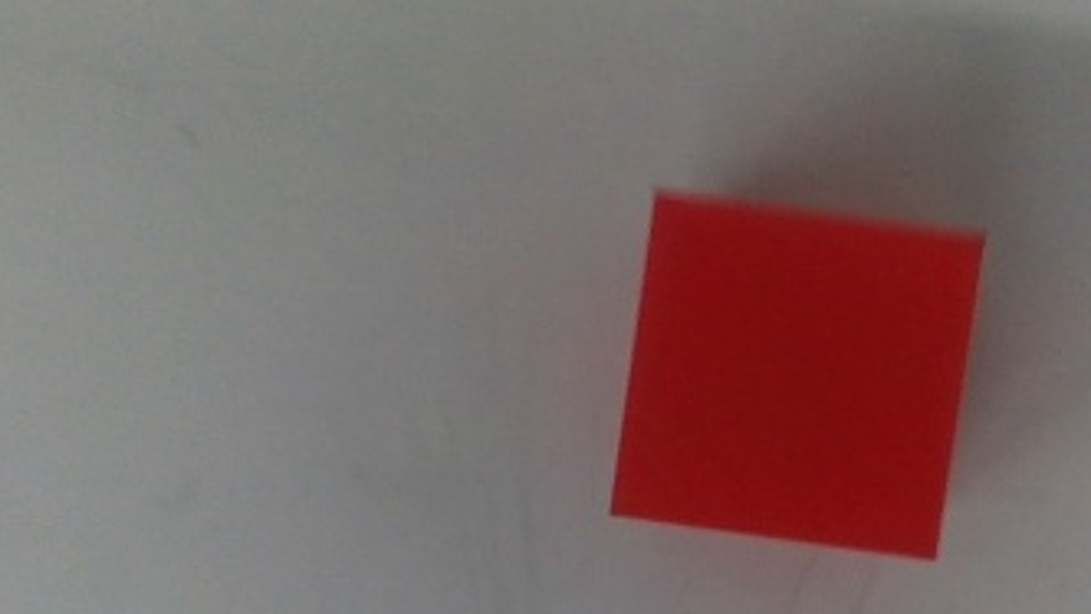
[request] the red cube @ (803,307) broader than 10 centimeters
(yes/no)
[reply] No
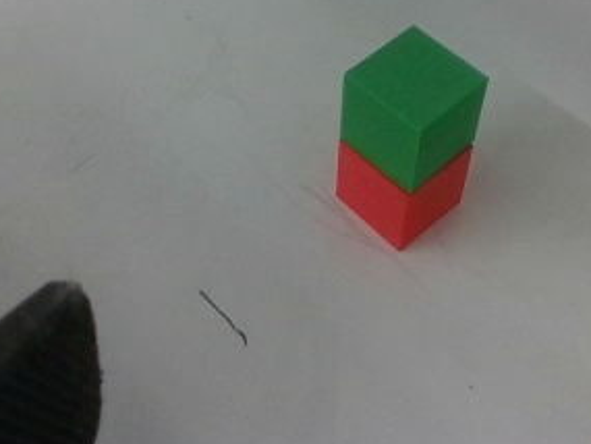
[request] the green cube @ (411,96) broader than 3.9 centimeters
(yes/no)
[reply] Yes
